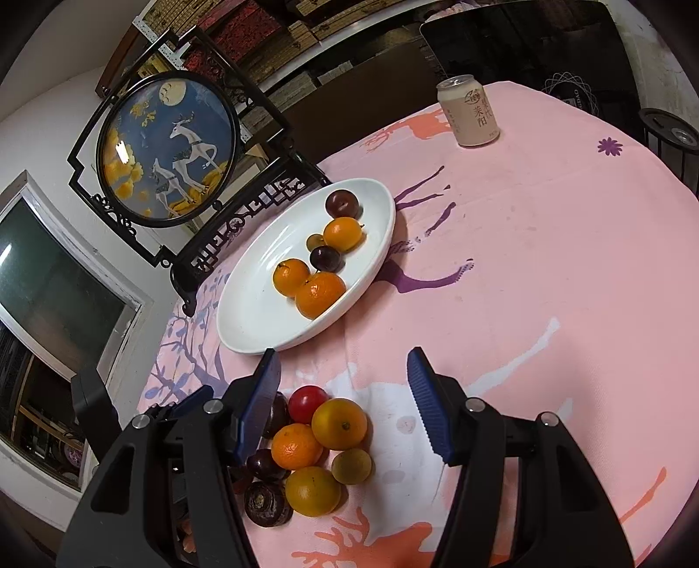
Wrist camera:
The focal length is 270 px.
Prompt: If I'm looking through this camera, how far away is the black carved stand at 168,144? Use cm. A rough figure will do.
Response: 36

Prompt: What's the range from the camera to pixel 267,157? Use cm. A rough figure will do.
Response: 110

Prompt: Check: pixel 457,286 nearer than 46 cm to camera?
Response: yes

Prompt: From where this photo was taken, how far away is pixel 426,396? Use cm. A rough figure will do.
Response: 9

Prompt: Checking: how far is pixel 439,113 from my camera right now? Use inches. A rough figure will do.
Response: 16

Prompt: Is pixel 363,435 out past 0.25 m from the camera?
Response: no

